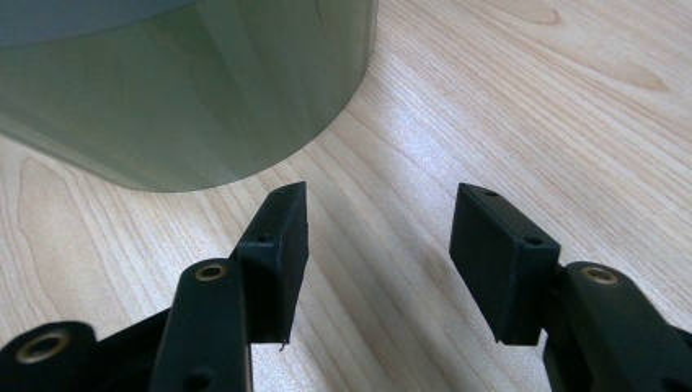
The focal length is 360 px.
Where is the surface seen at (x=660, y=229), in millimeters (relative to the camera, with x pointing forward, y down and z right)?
(120, 12, 107)

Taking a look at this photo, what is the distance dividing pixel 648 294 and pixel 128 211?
18.7 centimetres

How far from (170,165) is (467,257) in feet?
0.315

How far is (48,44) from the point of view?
65mm

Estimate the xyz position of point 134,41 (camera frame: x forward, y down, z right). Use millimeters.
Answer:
(70, -31, -42)

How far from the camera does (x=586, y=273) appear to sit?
0.065 meters

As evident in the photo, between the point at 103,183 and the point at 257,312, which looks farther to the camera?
the point at 103,183

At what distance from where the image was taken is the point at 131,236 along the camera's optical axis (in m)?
0.136

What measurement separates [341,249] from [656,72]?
146mm

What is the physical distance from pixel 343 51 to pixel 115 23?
0.071m

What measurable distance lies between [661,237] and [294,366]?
0.130 m

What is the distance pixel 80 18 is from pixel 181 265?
0.090 metres

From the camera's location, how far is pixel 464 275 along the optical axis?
0.098 m

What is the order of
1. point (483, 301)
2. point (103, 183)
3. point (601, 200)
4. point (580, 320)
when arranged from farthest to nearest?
1. point (103, 183)
2. point (601, 200)
3. point (483, 301)
4. point (580, 320)

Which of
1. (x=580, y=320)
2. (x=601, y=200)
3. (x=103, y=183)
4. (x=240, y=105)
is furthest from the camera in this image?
(x=103, y=183)

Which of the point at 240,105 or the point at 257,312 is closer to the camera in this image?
the point at 257,312

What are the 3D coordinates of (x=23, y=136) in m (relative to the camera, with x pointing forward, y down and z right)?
(0.094, -0.016, -0.086)

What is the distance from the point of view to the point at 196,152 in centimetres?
11.3

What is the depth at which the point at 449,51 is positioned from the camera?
0.515ft

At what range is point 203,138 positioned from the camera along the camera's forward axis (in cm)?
10.8

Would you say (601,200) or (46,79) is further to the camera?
(601,200)

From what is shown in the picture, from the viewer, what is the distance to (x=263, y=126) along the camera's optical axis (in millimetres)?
117

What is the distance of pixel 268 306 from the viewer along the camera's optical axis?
73 mm
